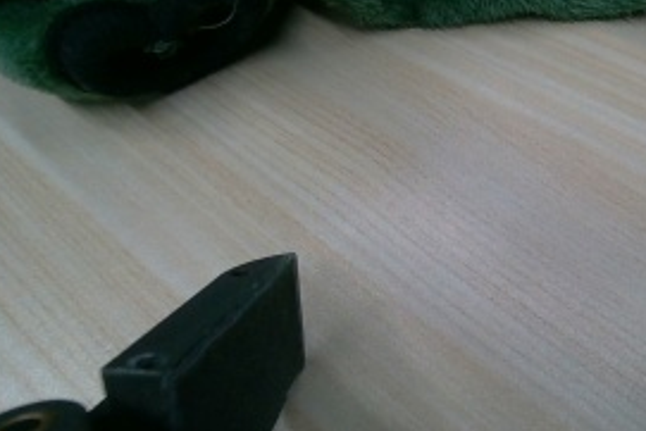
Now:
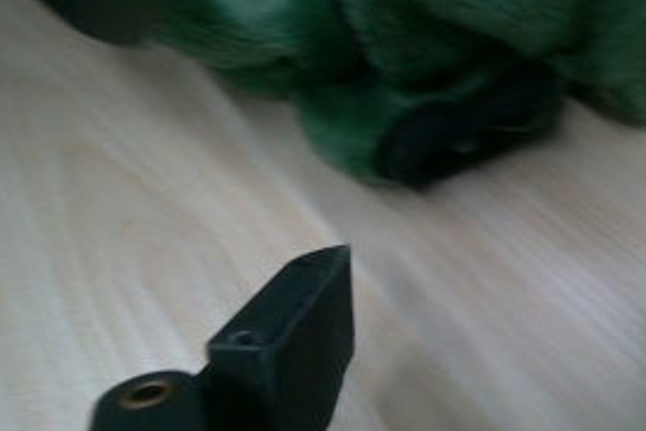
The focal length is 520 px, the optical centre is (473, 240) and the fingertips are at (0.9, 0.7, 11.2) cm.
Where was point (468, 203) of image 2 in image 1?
[195, 117]
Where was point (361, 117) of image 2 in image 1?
[33, 22]
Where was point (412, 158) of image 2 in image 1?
[87, 57]
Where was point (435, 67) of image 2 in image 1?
out of view
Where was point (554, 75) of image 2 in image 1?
out of view
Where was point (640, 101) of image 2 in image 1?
out of view
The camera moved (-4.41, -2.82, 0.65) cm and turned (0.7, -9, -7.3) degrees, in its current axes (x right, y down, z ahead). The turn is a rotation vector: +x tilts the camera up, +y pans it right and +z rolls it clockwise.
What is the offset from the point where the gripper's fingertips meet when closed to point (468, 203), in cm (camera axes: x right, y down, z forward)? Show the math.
Same point in image 1: (195, 117)
Lens distortion: small
Without the rotation = (195, 117) rotated by (-0.7, 9, 7.3) degrees = (309, 104)
Parallax in x = 309 - 468 = -159 px
Pixels from centre = 309 - 473 = -164 px
Depth = (focal length * move right - pixels from centre * move ahead) / parallax = (520 * (-4.41) - (-164) * 0.65) / (-159) = (-2293.2 - (-106.6)) / (-159) = -2186.6 / (-159) = 13.8 cm
Right of the camera = (x - centre x) * depth / focal length = (468 - 473) * 13.8 / 520 = -0.1 cm
Down from the camera = (y - centre y) * depth / focal length = (203 - 240) * 13.8 / 520 = -1.0 cm
Offset = (right, down, depth) - fingertips = (-0.1, -1.0, 13.8) - (0.9, 0.7, 11.2) = (-1.0, -1.7, 2.6) cm
Is that point where the fingertips would close? no
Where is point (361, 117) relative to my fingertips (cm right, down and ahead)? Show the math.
Same point in image 1: (33, 22)
Lens distortion: small
Without the rotation = (33, 22) rotated by (-0.7, 9, 7.3) degrees = (185, 8)
Parallax in x = 185 - 361 = -176 px
Pixels from centre = 185 - 473 = -288 px
Depth = (focal length * move right - pixels from centre * move ahead) / parallax = (520 * (-4.41) - (-288) * 0.65) / (-176) = (-2293.2 - (-187.2)) / (-176) = -2106 / (-176) = 12.0 cm
Right of the camera = (x - centre x) * depth / focal length = (361 - 473) * 12.0 / 520 = -2.6 cm
Down from the camera = (y - centre y) * depth / focal length = (117 - 240) * 12.0 / 520 = -2.8 cm
Offset = (right, down, depth) - fingertips = (-2.6, -2.8, 12.0) - (0.9, 0.7, 11.2) = (-3.5, -3.5, 0.8) cm
Is that point where the fingertips would close? no
